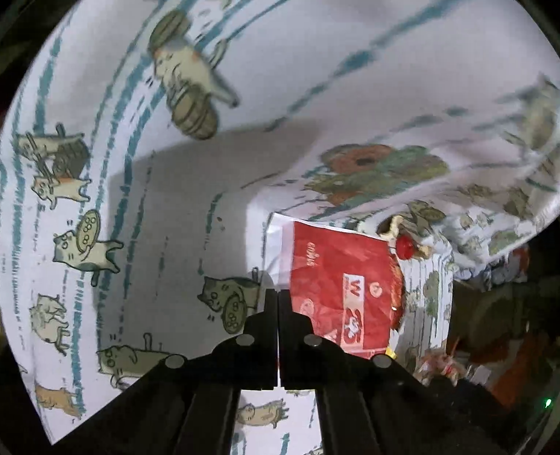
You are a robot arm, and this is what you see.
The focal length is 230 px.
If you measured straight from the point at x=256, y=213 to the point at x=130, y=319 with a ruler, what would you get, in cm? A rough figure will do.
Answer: roughly 11 cm
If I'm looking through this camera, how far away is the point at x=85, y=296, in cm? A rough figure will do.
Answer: It's roughly 11 cm from the lens.
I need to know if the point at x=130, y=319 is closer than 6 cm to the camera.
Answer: Nope.
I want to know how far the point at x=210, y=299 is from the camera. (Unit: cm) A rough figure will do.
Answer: Its depth is about 14 cm.
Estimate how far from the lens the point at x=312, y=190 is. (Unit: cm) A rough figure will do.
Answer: Roughly 13 cm.
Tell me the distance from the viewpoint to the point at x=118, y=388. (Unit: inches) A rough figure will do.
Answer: Depth: 4 in.
